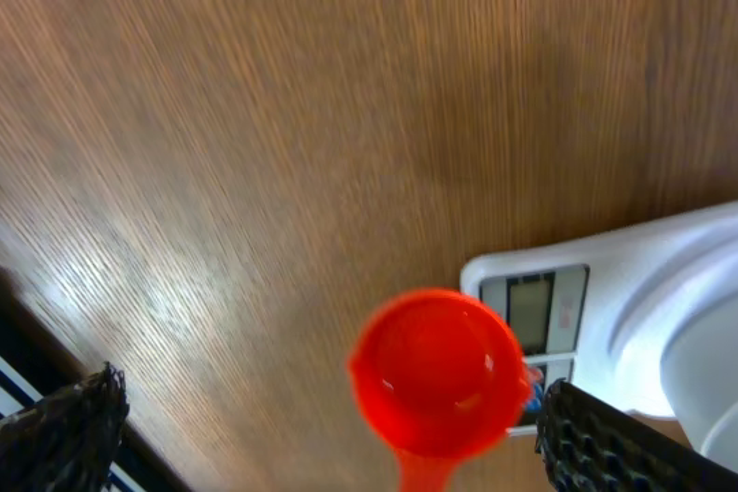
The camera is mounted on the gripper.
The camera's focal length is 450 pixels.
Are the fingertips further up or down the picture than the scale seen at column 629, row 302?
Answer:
down
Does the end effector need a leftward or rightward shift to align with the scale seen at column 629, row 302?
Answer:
right
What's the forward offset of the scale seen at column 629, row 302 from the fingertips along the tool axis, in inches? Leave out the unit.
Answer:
5.2
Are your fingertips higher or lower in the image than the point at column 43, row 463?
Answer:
higher
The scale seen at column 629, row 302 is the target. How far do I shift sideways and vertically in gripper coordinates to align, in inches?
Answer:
6.2 right, 2.4 down
